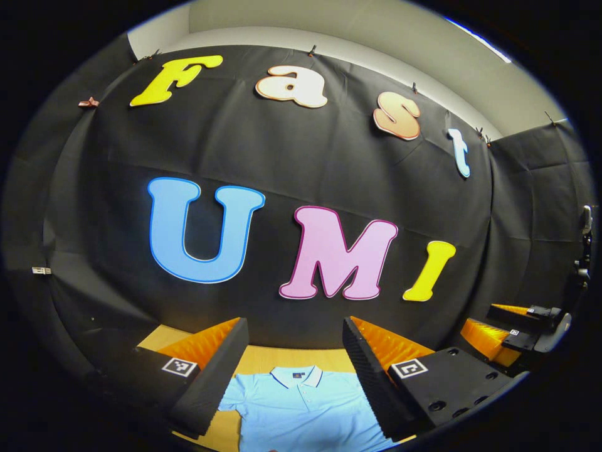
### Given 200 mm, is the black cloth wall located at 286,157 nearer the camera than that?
No.

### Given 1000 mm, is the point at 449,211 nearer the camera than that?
Yes.

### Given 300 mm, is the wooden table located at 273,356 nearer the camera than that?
No.

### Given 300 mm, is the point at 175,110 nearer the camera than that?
No.

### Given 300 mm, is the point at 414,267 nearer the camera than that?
No.

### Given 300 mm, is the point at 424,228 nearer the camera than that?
No.

